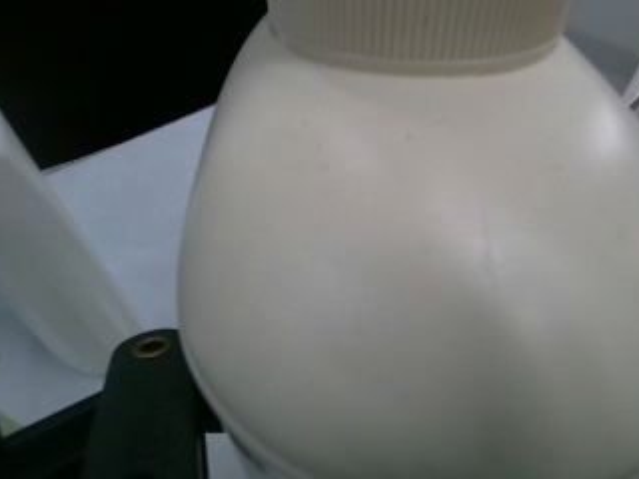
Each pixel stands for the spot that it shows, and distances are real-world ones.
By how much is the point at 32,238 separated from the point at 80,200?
0.763 ft

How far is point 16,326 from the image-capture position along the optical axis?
0.35 m

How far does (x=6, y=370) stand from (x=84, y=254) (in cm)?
14.0

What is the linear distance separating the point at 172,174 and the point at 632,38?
1430mm

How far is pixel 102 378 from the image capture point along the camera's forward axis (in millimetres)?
319

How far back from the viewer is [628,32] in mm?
1216

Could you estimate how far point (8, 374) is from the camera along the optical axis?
0.33m

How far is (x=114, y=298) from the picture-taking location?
0.957 ft

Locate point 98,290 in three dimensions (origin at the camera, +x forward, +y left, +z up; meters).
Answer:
(0.276, 0.134, -0.031)

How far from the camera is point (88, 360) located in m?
0.30

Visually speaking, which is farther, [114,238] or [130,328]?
[114,238]

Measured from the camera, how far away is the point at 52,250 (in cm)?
24.0

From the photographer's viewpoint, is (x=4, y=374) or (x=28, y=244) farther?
(x=4, y=374)

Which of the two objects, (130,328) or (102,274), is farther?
(130,328)

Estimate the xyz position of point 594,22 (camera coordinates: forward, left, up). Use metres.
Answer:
(1.239, -0.829, 0.656)

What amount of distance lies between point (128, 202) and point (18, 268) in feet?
0.69

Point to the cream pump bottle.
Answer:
[444,270]

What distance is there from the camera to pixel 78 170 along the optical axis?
47.1cm
